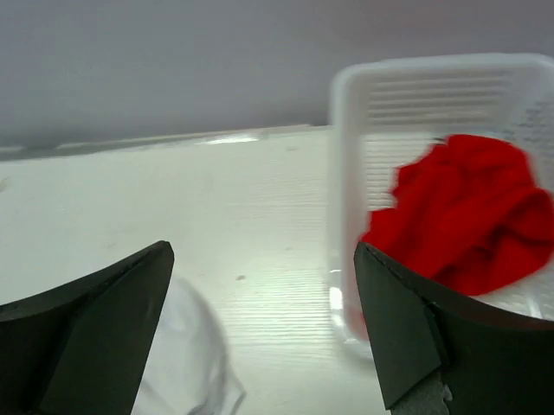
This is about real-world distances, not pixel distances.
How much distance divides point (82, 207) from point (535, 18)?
0.653m

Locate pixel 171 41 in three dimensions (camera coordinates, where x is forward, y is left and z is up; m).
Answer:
(0.422, 0.132, 0.216)

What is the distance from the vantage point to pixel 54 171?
577 millimetres

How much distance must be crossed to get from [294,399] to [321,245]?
0.608 ft

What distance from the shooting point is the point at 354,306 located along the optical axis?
0.323 m

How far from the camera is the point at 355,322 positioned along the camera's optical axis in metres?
0.306

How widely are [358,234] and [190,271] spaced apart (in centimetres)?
23.2

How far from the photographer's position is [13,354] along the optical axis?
6.1 centimetres

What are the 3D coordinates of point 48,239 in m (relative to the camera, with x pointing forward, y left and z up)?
(0.523, 0.357, -0.042)

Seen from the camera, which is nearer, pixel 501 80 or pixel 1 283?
pixel 501 80

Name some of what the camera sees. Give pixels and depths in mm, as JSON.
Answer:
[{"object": "basket", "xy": [346, 156], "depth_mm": 384}, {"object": "red shirt", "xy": [463, 212], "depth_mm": 328}]

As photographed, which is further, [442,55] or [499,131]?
[499,131]

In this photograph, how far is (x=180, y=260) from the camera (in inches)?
18.57

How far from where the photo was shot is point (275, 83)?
0.481m

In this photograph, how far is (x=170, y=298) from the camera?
452 mm

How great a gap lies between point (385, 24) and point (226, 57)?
0.656 ft

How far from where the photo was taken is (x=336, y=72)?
0.457 meters

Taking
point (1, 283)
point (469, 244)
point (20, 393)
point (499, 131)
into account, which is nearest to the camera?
point (20, 393)
